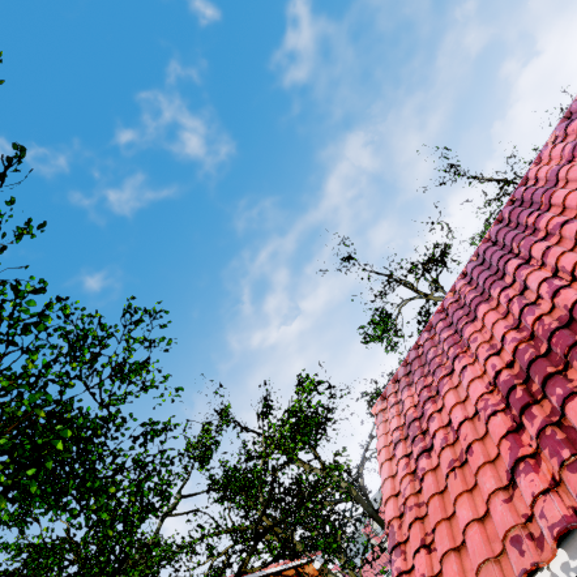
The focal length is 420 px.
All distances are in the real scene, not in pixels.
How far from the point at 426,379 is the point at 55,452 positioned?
24.2ft

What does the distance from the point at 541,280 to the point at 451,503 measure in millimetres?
3674

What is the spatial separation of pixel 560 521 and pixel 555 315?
2.82m

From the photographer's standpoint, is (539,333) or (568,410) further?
(539,333)

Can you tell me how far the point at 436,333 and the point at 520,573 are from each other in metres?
5.77

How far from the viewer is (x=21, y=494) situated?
9306 mm

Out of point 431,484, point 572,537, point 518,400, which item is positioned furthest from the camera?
point 431,484

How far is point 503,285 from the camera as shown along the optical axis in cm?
795

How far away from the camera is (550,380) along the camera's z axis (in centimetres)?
567

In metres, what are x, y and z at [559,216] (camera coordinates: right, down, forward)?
(4.75, -1.34, 7.34)

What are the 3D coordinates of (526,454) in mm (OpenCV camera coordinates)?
(2946, 1997, 5551)

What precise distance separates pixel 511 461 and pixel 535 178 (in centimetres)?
614

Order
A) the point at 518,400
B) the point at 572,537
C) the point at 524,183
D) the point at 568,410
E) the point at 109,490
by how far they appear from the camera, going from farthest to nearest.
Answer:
1. the point at 524,183
2. the point at 109,490
3. the point at 518,400
4. the point at 568,410
5. the point at 572,537

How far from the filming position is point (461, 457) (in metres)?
6.90

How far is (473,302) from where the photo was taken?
8739 mm

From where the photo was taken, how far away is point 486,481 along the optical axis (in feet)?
19.6

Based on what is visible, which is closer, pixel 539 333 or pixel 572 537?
pixel 572 537

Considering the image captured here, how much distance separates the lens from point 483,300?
8493 mm

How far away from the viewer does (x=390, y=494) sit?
8321 mm

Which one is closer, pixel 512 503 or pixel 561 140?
pixel 512 503

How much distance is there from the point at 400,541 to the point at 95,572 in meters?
8.94

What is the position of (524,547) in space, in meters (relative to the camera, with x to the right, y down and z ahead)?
(2.53, 2.73, 4.96)

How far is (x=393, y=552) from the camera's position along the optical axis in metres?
7.34
